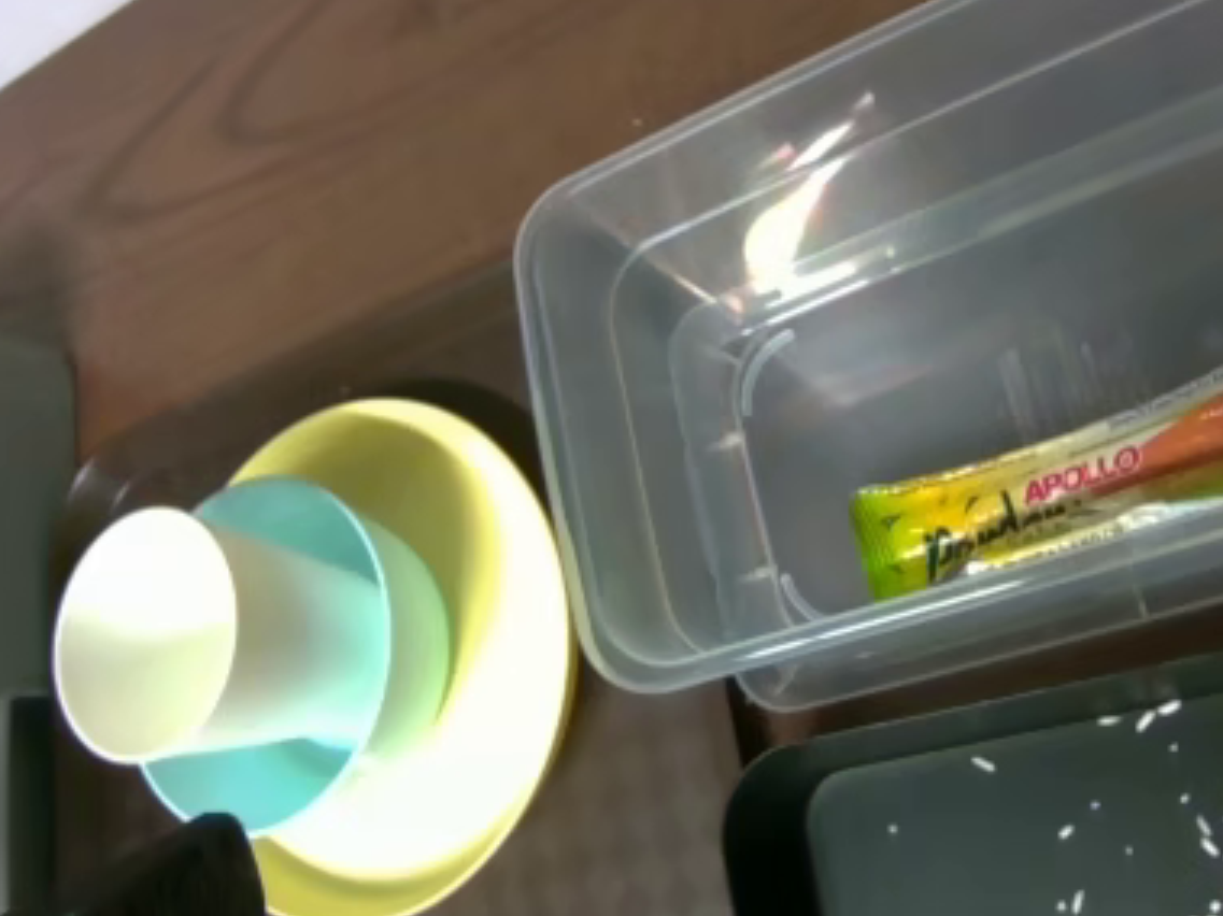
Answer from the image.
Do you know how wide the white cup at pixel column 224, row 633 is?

Something like 6.4 centimeters.

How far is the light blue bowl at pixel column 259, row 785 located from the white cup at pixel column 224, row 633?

It's about 8.1 centimeters.

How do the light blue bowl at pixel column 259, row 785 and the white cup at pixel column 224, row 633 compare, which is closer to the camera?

The white cup, by the look of it.

